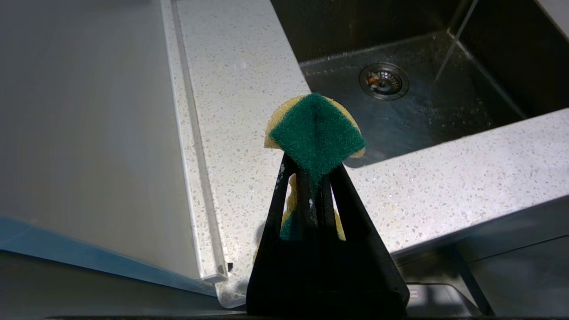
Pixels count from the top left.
Question: How far is point (415, 126) from me, looking through this camera? Tell me briefly.
Answer: Maybe 635 millimetres.

Question: Quick one: depth of point (321, 79)? Tell me briefly.
Answer: 699 millimetres.

Question: Say which is nearer to the lens: point (249, 186) or point (334, 66). Tell me briefly.
Answer: Point (249, 186), it seems.

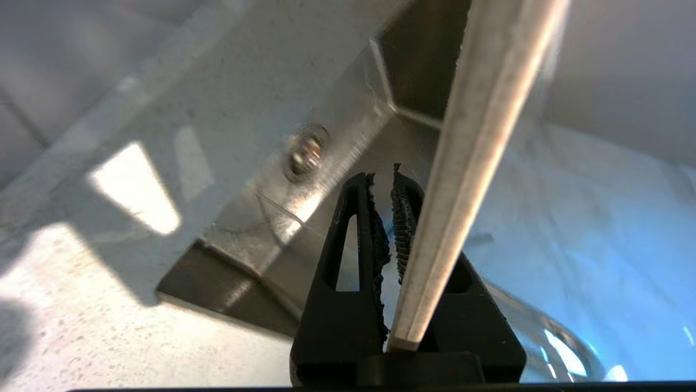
Question: How far is point (380, 61) from me, looking through this camera? Tell me briefly.
Answer: Maybe 687 millimetres.

Question: Quick one: depth of point (246, 208)? Tell me briefly.
Answer: 590 millimetres.

Question: Say which is nearer to the lens: point (20, 280) or point (529, 314). Tell me briefly.
Answer: Point (20, 280), it seems.

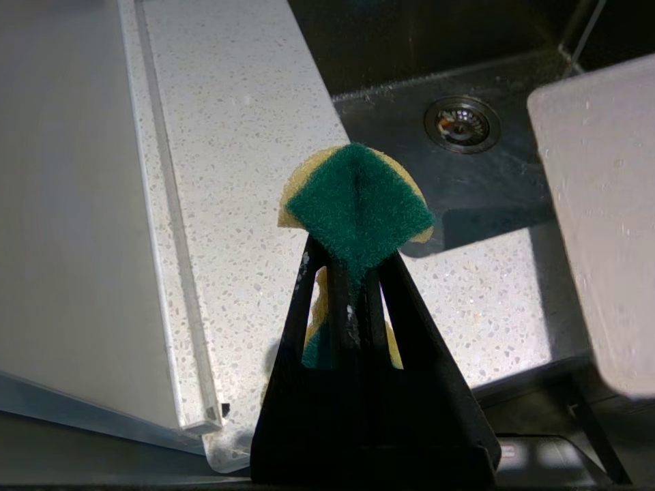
Question: How far is point (501, 126) from me, looking through this camera? Tell me briefly.
Answer: Maybe 711 millimetres.

Question: Quick one: depth of point (539, 312)? Tell me briefly.
Answer: 322 millimetres.

Question: Say which is nearer to the lens: point (570, 127) or point (500, 145). Tell me briefly.
Answer: Point (570, 127), it seems.

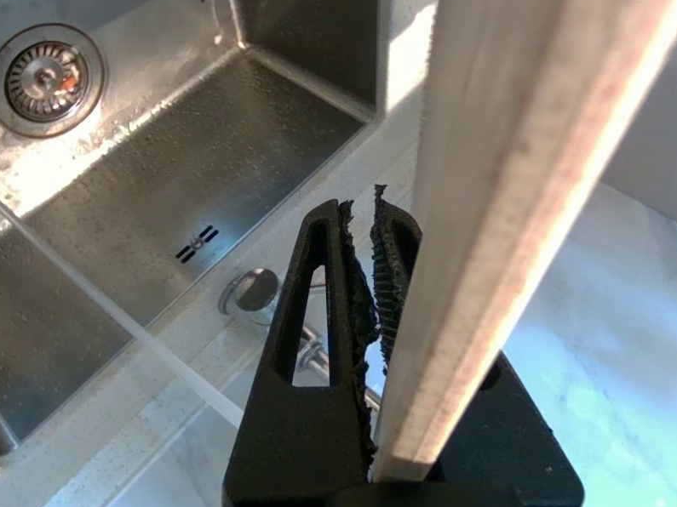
Question: How far is the steel sink located at (172, 170) from me, looking through this camera? Tell me briefly.
Answer: Maybe 598 millimetres.

Question: Quick one: depth of point (197, 330)? Tell me briefly.
Answer: 546 millimetres.

